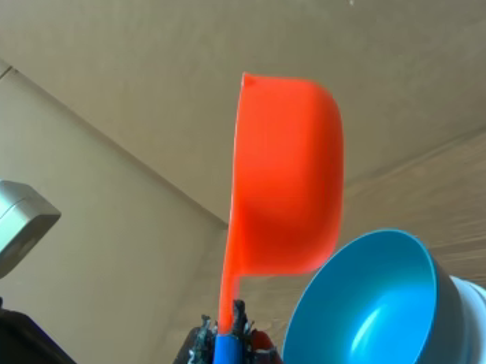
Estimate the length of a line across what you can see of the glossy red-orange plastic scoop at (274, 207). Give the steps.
Real span ≈ 2.5 cm
Edge pixels: (231, 203), (340, 214)
Span in the image = √((340 − 231)² + (214 − 203)²) = 110 px
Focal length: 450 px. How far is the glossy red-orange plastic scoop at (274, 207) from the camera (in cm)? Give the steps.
Distance = focal length × real span ÷ span in the image = 450 × 2.5 ÷ 110 = 10.2 cm
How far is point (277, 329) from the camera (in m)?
0.638
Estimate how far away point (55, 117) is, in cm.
101.6
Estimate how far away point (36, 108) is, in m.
1.005
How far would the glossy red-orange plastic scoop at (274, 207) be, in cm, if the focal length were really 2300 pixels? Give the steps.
Distance = focal length × real span ÷ span in the image = 2300 × 2.5 ÷ 110 = 52.3 cm
